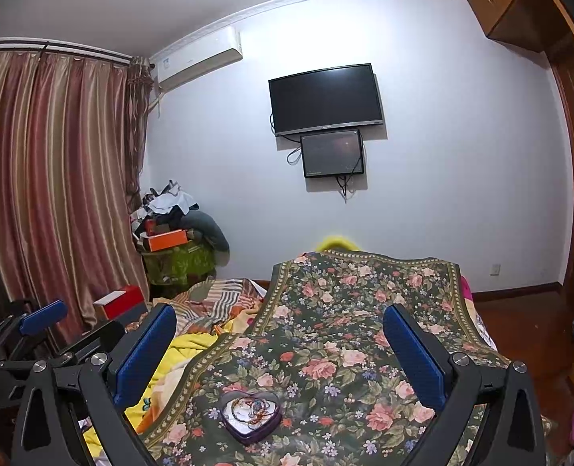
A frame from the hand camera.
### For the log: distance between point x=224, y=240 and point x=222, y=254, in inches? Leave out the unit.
7.1

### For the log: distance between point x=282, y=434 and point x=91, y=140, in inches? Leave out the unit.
84.8

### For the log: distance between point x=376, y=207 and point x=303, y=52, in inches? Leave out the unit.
48.3

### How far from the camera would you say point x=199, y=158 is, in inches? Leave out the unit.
73.8

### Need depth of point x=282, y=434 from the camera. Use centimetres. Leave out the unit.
28.7

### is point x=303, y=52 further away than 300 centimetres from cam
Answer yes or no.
no

